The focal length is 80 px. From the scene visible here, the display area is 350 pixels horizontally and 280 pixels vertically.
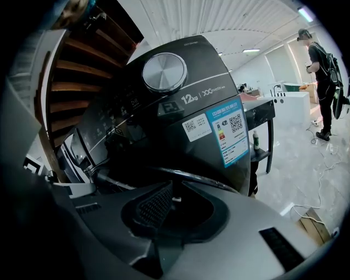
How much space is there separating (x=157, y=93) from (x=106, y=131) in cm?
12.9

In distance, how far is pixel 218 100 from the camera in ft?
0.367

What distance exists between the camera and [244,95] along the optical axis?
2.215 metres

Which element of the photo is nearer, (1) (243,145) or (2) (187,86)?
(2) (187,86)

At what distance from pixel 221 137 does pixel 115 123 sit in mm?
188

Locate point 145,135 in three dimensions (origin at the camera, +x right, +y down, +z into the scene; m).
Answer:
(-0.052, -0.008, 0.141)

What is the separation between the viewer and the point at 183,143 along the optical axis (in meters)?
0.133

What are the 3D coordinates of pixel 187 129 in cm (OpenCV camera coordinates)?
(1.9, -1.6, 12.7)

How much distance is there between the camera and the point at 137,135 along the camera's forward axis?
0.142 meters

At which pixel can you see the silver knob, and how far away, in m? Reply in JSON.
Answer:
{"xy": [163, 71], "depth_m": 0.093}

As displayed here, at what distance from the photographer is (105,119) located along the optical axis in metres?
0.134

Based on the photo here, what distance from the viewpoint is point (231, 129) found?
0.123m

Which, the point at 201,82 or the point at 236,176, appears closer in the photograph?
the point at 201,82

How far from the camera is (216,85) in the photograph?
0.106m

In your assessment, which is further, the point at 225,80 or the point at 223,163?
the point at 223,163

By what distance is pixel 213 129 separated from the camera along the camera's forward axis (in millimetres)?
124

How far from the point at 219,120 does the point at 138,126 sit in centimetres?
13.3

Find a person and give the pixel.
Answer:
[323, 81]

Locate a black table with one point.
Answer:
(260, 118)

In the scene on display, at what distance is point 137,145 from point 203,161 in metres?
0.122
